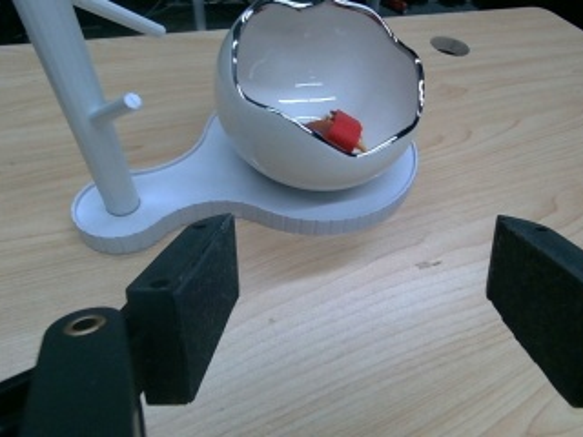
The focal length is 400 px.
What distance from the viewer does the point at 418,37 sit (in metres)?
0.48

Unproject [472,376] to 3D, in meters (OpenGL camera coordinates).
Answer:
(0.102, -0.089, -0.213)

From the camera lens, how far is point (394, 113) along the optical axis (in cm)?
27.7

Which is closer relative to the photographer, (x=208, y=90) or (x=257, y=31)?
(x=257, y=31)

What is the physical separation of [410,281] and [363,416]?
8.9 centimetres

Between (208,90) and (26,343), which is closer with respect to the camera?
(26,343)

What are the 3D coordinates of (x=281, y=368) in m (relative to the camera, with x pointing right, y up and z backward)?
(-0.005, -0.080, -0.212)

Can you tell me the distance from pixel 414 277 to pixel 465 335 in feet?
0.15

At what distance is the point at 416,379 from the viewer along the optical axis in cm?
21.0

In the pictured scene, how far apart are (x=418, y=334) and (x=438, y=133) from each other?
0.20 meters

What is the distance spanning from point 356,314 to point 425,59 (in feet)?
1.12

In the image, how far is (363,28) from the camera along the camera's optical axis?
276 mm

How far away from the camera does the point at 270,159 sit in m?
0.23

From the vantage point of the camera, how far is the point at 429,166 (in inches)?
12.74

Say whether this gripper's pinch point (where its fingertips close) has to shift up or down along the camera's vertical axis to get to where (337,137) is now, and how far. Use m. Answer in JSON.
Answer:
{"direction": "up", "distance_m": 0.052}

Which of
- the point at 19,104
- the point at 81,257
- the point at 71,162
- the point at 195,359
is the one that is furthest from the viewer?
the point at 19,104

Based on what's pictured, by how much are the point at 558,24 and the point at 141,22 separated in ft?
2.01

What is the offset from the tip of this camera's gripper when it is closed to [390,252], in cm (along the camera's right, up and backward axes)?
(4.8, -1.5, -15.3)

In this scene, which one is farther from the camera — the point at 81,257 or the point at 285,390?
the point at 81,257

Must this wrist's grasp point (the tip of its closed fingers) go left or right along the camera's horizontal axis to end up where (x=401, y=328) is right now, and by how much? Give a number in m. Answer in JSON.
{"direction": "right", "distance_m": 0.046}

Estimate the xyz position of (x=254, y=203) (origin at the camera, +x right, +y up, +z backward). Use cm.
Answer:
(-2.4, 1.0, -26.7)

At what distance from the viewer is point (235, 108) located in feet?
0.73

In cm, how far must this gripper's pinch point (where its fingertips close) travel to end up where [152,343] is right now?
6.2

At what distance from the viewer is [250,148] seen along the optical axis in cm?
23.5

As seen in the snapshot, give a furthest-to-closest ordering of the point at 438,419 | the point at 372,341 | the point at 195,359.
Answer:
1. the point at 372,341
2. the point at 438,419
3. the point at 195,359

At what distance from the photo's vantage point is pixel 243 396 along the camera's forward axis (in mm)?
202

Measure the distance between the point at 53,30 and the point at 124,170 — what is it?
8.3 centimetres
